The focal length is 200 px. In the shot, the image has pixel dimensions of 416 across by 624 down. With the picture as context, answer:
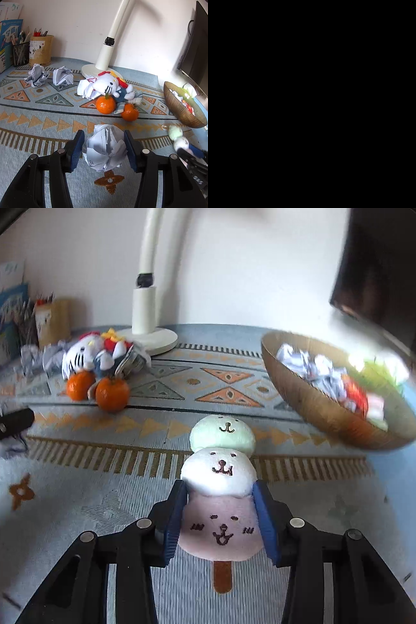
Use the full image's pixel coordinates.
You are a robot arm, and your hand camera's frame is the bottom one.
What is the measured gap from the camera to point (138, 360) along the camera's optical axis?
248 mm

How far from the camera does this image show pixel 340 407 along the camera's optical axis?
0.14m

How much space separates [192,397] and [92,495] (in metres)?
0.16

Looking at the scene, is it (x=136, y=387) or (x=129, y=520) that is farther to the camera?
(x=136, y=387)

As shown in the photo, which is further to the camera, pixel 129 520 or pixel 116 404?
pixel 116 404

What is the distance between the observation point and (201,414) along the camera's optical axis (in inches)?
8.70

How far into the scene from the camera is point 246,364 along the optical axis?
0.35m

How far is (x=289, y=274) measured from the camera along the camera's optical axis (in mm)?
355

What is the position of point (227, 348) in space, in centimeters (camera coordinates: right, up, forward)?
(3.8, 14.3, 39.6)

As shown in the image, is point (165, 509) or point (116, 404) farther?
point (116, 404)

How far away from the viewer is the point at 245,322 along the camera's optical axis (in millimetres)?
430

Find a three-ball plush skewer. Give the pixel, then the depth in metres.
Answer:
(220, 486), 0.104 metres

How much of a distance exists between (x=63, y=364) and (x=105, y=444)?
0.14 metres

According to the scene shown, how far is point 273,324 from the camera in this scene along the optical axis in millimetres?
429

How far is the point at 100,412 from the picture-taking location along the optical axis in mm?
205

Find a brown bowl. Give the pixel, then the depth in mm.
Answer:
(320, 406), 160 mm

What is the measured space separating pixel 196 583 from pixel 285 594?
63mm

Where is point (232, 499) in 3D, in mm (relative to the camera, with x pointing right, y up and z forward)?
(13, -46, 100)

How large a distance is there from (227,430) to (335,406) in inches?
3.90
